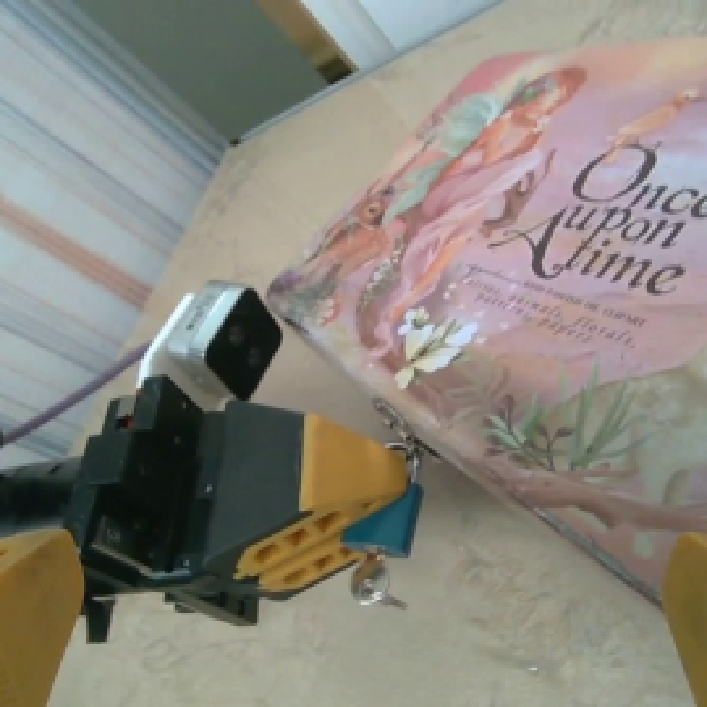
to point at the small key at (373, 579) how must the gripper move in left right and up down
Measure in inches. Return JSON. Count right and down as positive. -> {"right_in": 0.0, "down_in": 3.7}
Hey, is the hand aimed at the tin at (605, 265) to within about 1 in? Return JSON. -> {"answer": false}
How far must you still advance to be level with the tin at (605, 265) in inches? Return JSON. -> {"answer_in": 4.1}
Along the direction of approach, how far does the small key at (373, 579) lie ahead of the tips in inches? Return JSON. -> {"answer_in": 3.1}
